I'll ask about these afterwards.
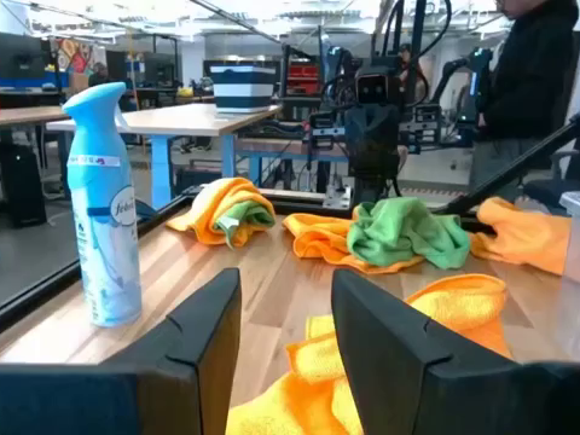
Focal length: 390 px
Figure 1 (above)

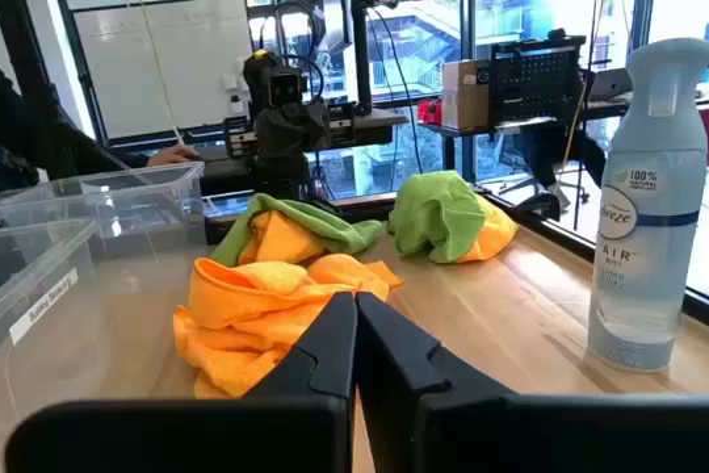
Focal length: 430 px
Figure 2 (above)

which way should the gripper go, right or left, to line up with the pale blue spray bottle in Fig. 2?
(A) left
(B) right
B

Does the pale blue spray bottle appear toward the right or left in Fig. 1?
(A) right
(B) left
B

